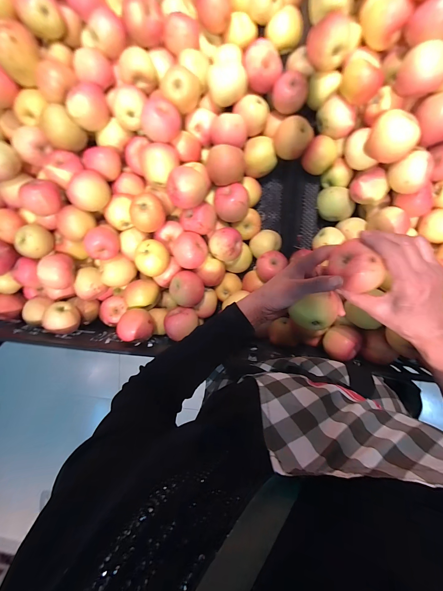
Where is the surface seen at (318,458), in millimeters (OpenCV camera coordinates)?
(74, 125, 204)

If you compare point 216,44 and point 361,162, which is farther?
point 216,44

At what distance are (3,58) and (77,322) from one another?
446 mm

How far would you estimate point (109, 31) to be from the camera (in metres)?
0.453

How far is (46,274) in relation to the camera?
0.496 metres

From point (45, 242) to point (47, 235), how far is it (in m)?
0.018

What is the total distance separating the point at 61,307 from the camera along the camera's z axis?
0.510 meters

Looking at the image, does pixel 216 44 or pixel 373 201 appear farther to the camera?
pixel 216 44

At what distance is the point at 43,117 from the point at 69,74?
8.4 centimetres

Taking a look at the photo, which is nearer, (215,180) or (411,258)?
(411,258)

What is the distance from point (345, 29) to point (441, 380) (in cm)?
51.4

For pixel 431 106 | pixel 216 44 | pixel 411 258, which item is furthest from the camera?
pixel 216 44

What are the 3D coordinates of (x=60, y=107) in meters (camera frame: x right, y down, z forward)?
(-0.268, -0.312, 0.444)

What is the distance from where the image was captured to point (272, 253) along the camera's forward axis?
494 millimetres

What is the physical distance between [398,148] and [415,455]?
406mm

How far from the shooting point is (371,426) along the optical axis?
0.787ft

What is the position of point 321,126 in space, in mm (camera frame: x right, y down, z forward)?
(174, -293, 464)

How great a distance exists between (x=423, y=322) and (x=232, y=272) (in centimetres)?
33.9

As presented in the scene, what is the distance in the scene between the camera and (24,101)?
46.8cm

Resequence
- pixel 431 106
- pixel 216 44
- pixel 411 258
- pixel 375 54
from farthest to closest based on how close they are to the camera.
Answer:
pixel 216 44
pixel 375 54
pixel 431 106
pixel 411 258

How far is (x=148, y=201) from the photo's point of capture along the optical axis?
452 mm

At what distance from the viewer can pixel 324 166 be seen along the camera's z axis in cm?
47.9

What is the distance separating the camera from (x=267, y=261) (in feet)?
1.607
